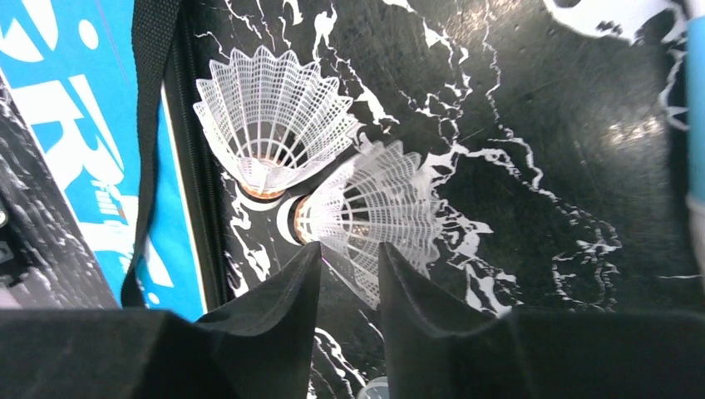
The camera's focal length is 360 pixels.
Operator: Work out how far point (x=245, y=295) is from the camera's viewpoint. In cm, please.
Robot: 8.9 centimetres or so.
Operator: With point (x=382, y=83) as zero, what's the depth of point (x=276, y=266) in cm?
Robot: 8.7 centimetres more distance.
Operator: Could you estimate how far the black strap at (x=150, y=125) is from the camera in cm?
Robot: 21.2 centimetres or so.
